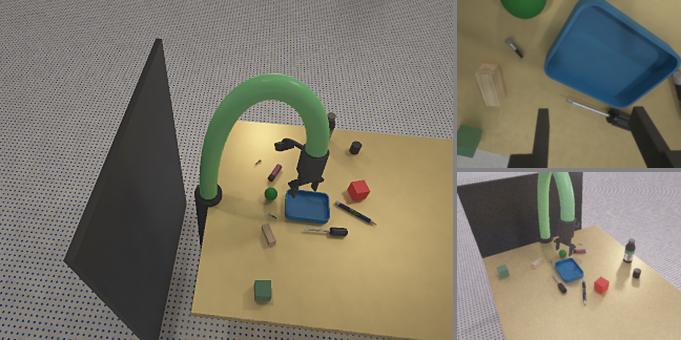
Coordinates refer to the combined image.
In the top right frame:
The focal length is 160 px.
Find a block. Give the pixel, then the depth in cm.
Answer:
(490, 84), 21.3 cm

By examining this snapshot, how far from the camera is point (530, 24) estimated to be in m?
0.184

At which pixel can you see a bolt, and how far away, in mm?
(514, 47), 197 mm

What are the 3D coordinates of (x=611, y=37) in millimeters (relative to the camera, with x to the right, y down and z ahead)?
(49, -53, 191)

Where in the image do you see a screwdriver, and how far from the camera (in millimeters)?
[611,116], 265 millimeters

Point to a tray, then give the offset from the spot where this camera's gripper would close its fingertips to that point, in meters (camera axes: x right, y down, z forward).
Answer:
(609,55), offset (0.033, -0.062, 0.074)

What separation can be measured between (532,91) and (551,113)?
0.060 m

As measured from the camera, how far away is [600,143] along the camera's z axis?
35.5 cm

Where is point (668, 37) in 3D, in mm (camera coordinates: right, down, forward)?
(114, -53, 195)

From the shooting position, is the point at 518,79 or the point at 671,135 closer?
the point at 518,79

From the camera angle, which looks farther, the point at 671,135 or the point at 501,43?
the point at 671,135

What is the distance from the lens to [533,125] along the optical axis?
0.315 m

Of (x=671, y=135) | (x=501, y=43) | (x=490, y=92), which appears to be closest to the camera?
(x=501, y=43)

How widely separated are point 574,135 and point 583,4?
0.839 ft

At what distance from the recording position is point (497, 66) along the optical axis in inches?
8.67

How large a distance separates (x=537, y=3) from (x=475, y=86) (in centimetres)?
18.0

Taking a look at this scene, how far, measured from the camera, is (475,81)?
0.242 meters

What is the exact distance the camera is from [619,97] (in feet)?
0.829

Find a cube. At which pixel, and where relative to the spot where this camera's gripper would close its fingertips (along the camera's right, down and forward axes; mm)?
[465, 141], offset (-211, 83, 166)

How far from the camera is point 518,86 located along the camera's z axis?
247 millimetres

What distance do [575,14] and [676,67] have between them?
0.132 meters

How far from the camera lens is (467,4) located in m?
0.170
